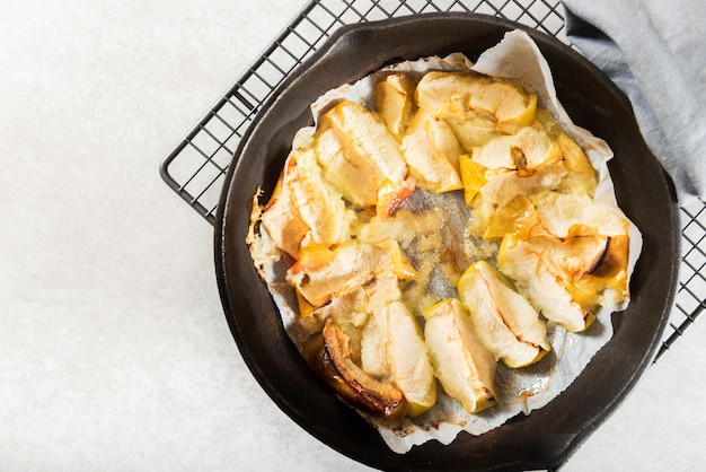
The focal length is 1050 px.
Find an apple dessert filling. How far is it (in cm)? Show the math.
Pixel: (439, 241)
Edges: (297, 312), (591, 166)
Size in pixels = √((591 − 297)² + (312 − 166)²) = 328 px
True size ≈ 18.8 cm
Depth = focal length × true size ÷ size in pixels = 1050 × 18.8 ÷ 328 = 60.2 cm
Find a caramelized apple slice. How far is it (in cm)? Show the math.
Pixel: (476, 98)
Edges: (416, 88), (536, 107)
Size in pixels = √((536 − 416)² + (107 − 88)²) = 121 px
True size ≈ 6.8 cm
Depth = focal length × true size ÷ size in pixels = 1050 × 6.8 ÷ 121 = 59.0 cm
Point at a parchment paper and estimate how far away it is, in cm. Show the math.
Pixel: (563, 342)
Edges: (482, 54), (485, 430)
Size in pixels = √((485 − 482)² + (430 − 54)²) = 376 px
True size ≈ 21.5 cm
Depth = focal length × true size ÷ size in pixels = 1050 × 21.5 ÷ 376 = 60.0 cm
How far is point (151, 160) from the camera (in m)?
0.68
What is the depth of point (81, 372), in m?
0.69
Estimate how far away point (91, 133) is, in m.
0.69
